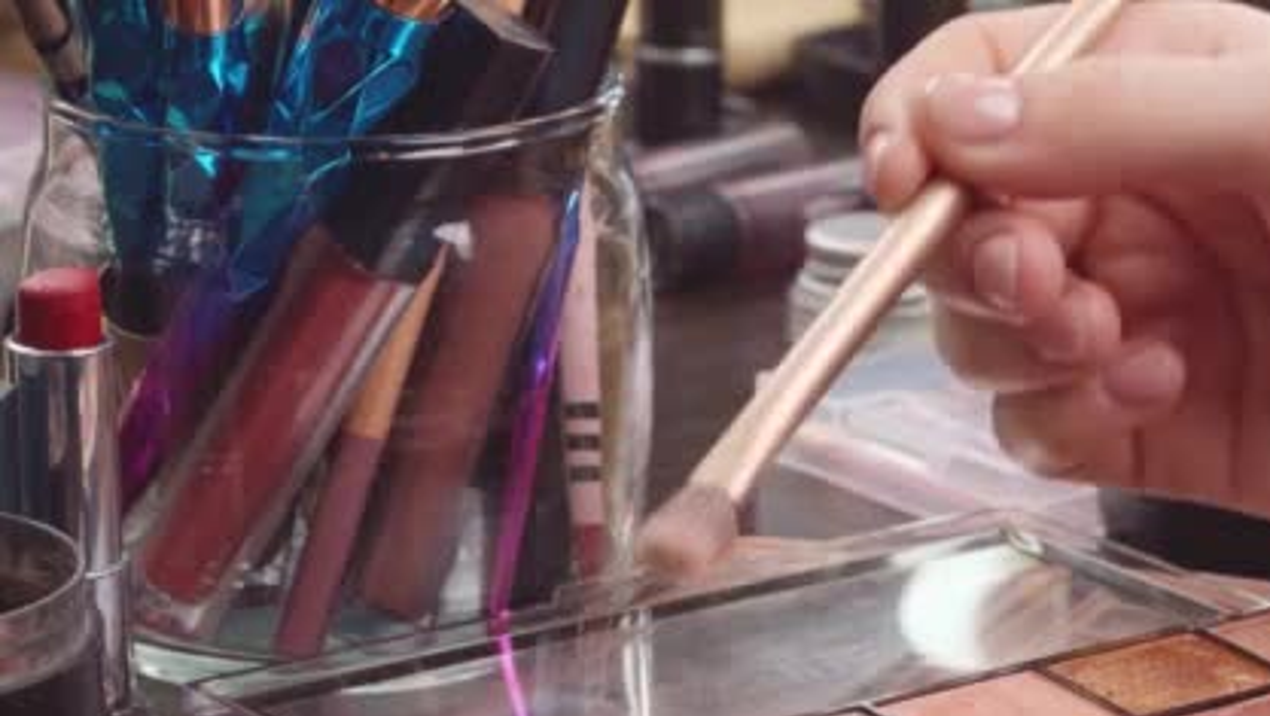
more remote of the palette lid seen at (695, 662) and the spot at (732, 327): spot at (732, 327)
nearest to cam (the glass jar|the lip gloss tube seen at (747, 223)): glass jar
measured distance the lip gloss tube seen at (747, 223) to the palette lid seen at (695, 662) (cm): 22.2
